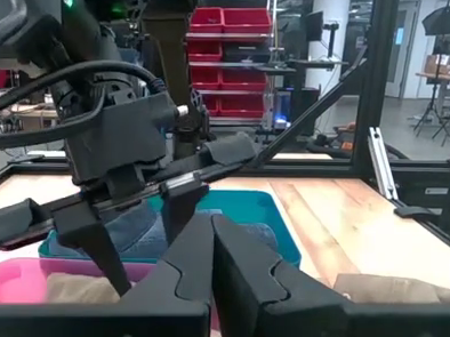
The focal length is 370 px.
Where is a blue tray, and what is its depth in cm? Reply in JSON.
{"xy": [247, 206], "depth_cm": 50.7}
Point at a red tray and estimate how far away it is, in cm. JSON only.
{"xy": [244, 21], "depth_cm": 349.4}
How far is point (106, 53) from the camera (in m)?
0.235
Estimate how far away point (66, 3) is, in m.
0.188
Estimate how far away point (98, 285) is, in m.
0.323
